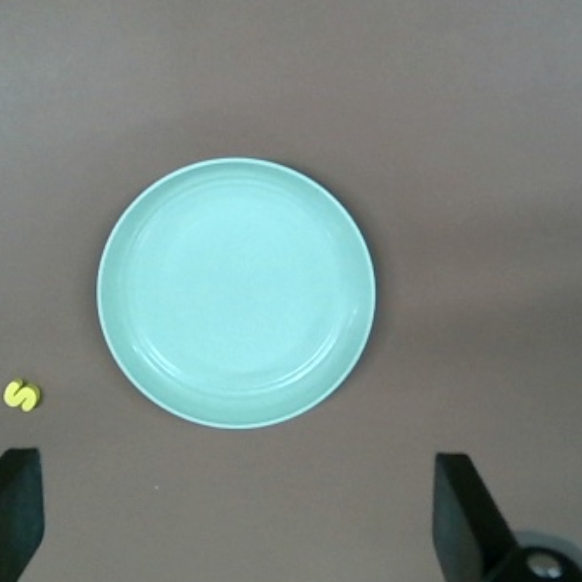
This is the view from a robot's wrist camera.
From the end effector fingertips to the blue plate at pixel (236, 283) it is 334 millimeters.
